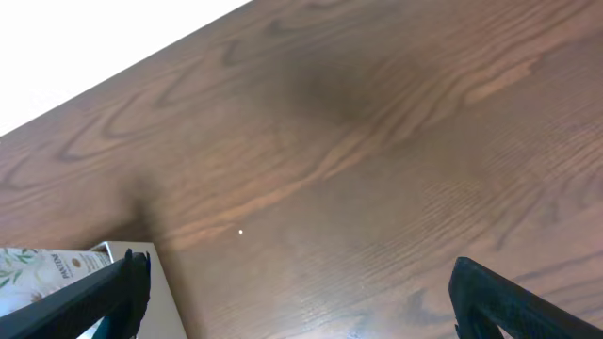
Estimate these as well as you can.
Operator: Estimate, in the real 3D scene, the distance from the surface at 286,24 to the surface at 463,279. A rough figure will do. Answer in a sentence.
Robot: The surface at 463,279 lies at a distance from the surface at 286,24 of about 51cm.
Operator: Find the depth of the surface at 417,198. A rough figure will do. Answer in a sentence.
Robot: The surface at 417,198 is at a depth of 40cm.
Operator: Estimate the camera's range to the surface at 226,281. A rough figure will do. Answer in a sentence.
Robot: Relative to the camera, the surface at 226,281 sits at a depth of 42cm.
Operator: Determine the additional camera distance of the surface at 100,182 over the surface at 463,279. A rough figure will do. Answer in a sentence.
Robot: The surface at 100,182 is more remote from the camera than the surface at 463,279 by 41cm.
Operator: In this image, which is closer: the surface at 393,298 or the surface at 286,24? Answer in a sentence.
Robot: For the surface at 393,298 versus the surface at 286,24, closer to the camera is the surface at 393,298.
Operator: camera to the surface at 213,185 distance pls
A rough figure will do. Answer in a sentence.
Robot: In camera coordinates, the surface at 213,185 has a depth of 46cm.
